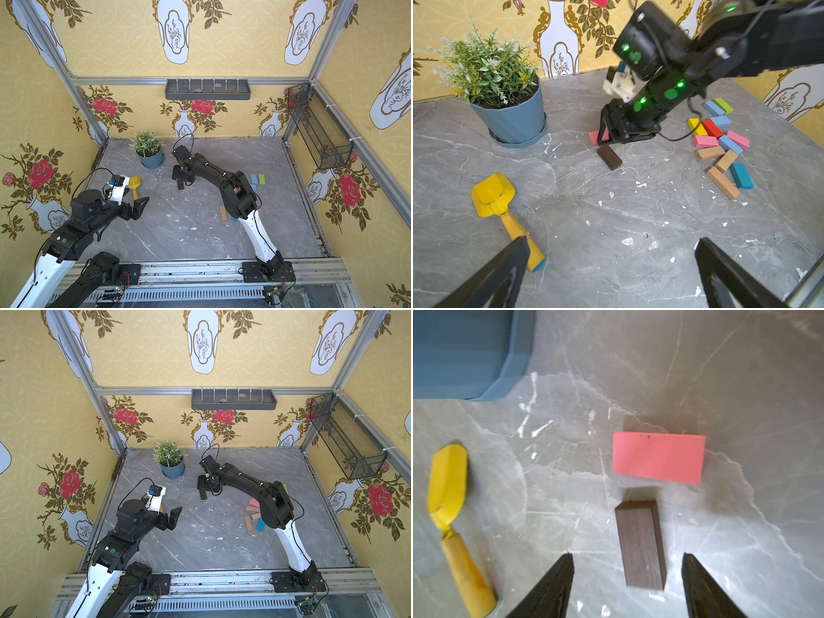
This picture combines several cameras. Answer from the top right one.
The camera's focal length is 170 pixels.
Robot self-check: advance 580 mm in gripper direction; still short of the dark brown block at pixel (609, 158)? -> no
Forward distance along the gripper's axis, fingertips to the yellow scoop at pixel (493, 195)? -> 183 mm
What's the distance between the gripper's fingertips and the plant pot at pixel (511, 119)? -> 310 mm
